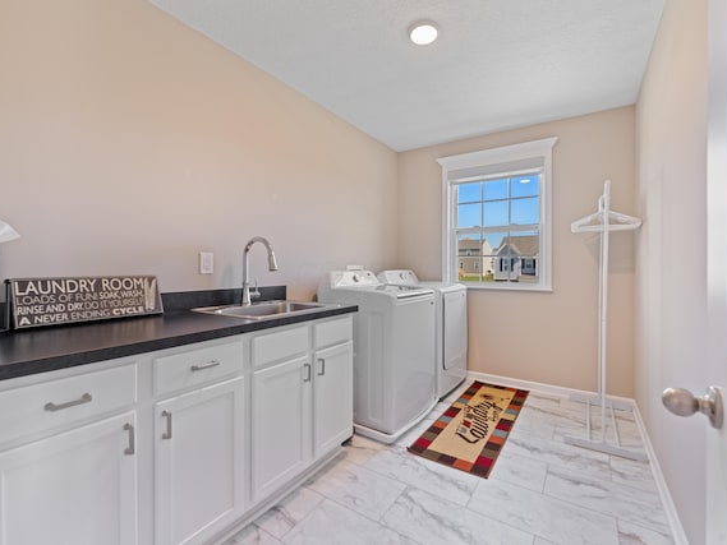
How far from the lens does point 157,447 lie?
1196 millimetres

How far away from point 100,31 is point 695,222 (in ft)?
8.46

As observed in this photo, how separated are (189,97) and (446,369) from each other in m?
2.61

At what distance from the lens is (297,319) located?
1699 mm

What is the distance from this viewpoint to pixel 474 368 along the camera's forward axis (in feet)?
10.9

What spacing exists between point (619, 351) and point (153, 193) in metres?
3.40

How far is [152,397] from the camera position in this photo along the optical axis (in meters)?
1.19

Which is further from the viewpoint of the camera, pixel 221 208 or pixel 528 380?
pixel 528 380

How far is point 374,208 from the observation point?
3.38 metres

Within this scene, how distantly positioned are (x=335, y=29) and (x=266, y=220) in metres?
1.18

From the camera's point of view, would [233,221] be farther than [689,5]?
Yes

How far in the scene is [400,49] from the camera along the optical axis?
2.01m

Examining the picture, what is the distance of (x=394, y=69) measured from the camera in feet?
7.27

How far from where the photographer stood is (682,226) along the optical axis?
4.35ft

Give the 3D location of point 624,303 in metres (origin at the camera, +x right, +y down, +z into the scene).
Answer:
(2.07, 0.24, 2.60)

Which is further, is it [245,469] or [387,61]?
[387,61]

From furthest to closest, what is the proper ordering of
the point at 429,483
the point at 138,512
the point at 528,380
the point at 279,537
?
the point at 528,380 → the point at 429,483 → the point at 279,537 → the point at 138,512

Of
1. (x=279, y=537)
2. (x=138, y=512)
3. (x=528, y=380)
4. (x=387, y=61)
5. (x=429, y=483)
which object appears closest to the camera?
(x=138, y=512)

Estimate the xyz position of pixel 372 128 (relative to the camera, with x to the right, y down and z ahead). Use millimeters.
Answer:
(89, -1340, 3137)

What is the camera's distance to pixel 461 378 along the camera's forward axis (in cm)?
316

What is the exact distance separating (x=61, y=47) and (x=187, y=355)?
1.41 metres

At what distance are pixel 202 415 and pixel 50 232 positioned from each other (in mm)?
990

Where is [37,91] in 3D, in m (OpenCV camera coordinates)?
(-1.31, -0.73, 1.42)
